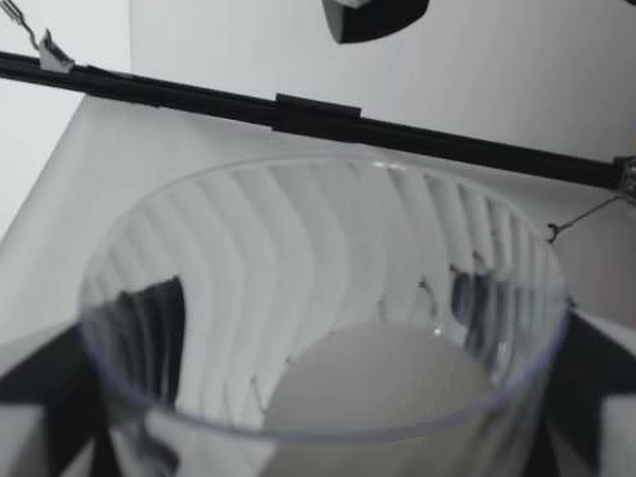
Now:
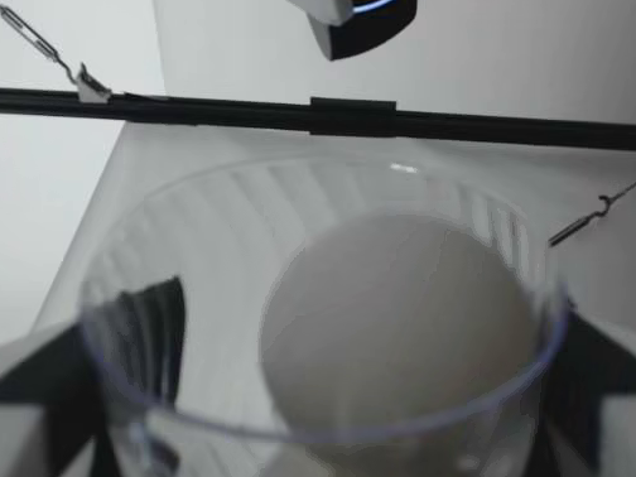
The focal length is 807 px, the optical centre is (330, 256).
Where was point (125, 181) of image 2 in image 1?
[80, 155]
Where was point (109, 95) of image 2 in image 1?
[71, 65]
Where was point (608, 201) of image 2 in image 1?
[556, 229]
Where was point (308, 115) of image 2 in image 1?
[272, 111]
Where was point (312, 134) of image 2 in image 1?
[274, 130]
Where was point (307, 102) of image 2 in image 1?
[272, 98]
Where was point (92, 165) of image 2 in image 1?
[44, 135]
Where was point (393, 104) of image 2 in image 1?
[357, 110]
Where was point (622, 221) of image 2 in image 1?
[566, 250]
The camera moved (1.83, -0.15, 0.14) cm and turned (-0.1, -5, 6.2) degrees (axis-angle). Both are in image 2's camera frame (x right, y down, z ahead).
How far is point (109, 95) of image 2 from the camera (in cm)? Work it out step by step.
Same point in image 1: (71, 65)
Lens distortion: small
Corrected for the turn = (71, 65) rotated by (0.1, 5, -6.2) degrees = (128, 93)
Parallax in x = 128 - 109 = 19 px
Pixels from centre = 128 - 330 = -202 px
Depth = (focal length * move right - pixels from centre * move ahead) / parallax = (807 * 1.83 - (-202) * 0.14) / 19 = (1476.81 - (-28.28)) / 19 = 1505.09 / 19 = 79.2 cm
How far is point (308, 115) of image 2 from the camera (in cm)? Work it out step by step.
Same point in image 1: (272, 111)
Lens distortion: small
Corrected for the turn = (272, 111) rotated by (0.1, 5, -6.2) degrees = (327, 113)
Parallax in x = 327 - 308 = 19 px
Pixels from centre = 327 - 330 = -3 px
Depth = (focal length * move right - pixels from centre * move ahead) / parallax = (807 * 1.83 - (-3) * 0.14) / 19 = (1476.81 - (-0.42)) / 19 = 1477.23 / 19 = 77.7 cm
